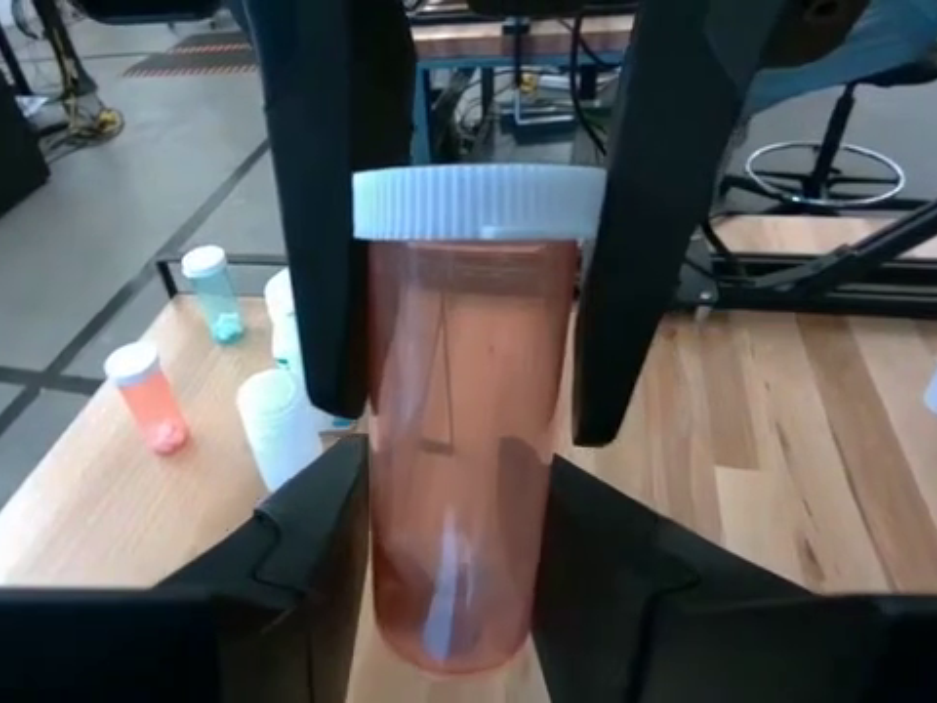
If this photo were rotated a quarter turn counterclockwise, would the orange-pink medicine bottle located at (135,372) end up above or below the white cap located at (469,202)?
below
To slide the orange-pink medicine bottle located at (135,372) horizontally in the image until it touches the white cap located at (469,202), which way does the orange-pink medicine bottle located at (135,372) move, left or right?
right
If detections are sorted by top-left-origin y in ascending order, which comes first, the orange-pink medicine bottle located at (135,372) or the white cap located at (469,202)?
the white cap
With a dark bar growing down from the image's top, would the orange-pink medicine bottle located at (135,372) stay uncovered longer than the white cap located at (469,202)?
yes
